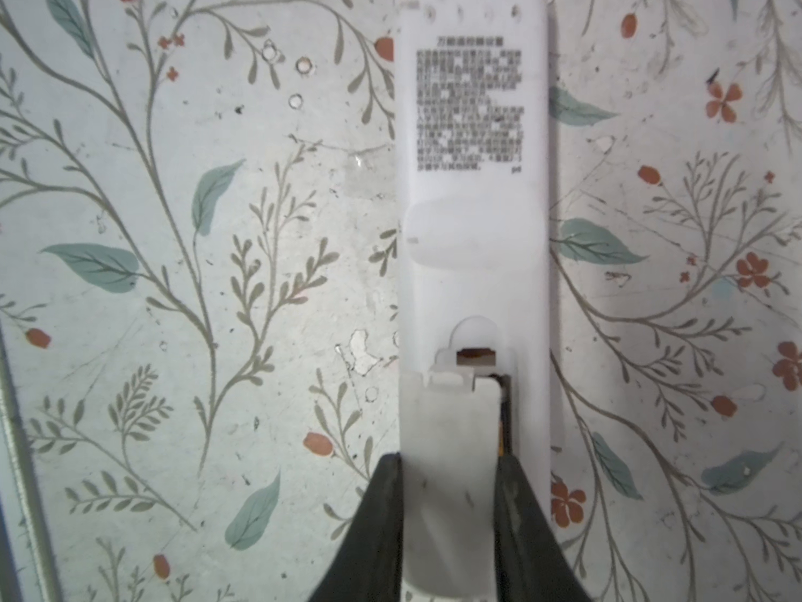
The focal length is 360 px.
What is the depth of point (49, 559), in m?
0.129
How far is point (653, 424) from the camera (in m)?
0.131
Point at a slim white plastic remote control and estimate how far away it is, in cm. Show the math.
Position in the image: (473, 177)
Edges: (400, 290), (548, 287)
Size in pixels = √((548 − 400)² + (290 − 287)²) = 148 px
Real size ≈ 4.5 cm
Distance = focal length × real size ÷ size in pixels = 360 × 4.5 ÷ 148 = 10.9 cm
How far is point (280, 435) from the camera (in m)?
0.129
